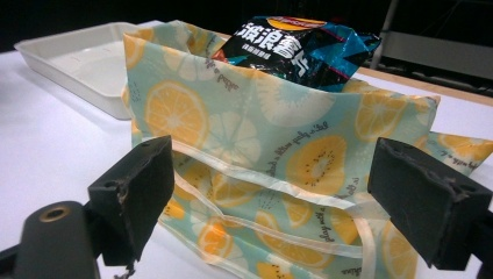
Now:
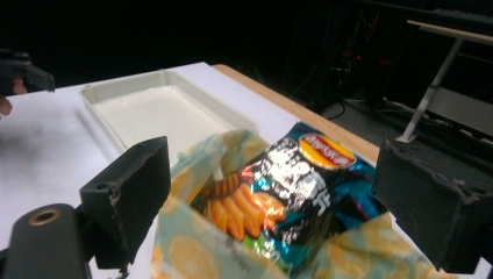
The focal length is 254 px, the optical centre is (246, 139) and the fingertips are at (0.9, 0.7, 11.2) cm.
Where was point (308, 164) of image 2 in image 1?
[280, 31]
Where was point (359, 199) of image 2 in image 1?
[335, 63]
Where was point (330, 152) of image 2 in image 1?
[300, 23]
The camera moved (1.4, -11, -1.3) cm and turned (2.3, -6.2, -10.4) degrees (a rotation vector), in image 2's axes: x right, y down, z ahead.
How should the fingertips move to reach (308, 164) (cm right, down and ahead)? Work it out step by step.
Match in image 1: (280, 31)
Lens distortion: small
With the camera's turn undone = (280, 31) rotated by (-2.3, 6.2, 10.4) degrees = (326, 51)
Shift in y = 51 - 164 = -113 px
Pixels from centre = 51 - 139 = -88 px
Depth = (focal length · move down - pixels from centre · move ahead) / shift = (254 · (-11) - (-88) · (-1.3)) / (-113) = (-2794 - 114.4) / (-113) = -2908.4 / (-113) = 25.7 cm
Right of the camera = (x - centre x) · depth / focal length = (308 - 246) · 25.7 / 254 = 6.3 cm
Down from the camera = (y - centre y) · depth / focal length = (164 - 139) · 25.7 / 254 = 2.5 cm
Offset = (right, down, depth) - fingertips = (6.3, 2.5, 25.7) - (0.9, 0.7, 11.2) = (5.4, 1.8, 14.5) cm
Between the fingers? no
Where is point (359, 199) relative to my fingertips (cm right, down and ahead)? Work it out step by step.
Match in image 1: (335, 63)
Lens distortion: small
With the camera's turn undone = (335, 63) rotated by (-2.3, 6.2, 10.4) degrees = (378, 91)
Shift in y = 91 - 199 = -108 px
Pixels from centre = 91 - 139 = -48 px
Depth = (focal length · move down - pixels from centre · move ahead) / shift = (254 · (-11) - (-48) · (-1.3)) / (-108) = (-2794 - 62.4) / (-108) = -2856.4 / (-108) = 26.4 cm
Right of the camera ≈ 11.9 cm
Down from the camera ≈ 6.3 cm
Offset = (right, down, depth) - fingertips = (11.9, 6.3, 26.4) - (0.9, 0.7, 11.2) = (11.0, 5.6, 15.2) cm
Between the fingers? no
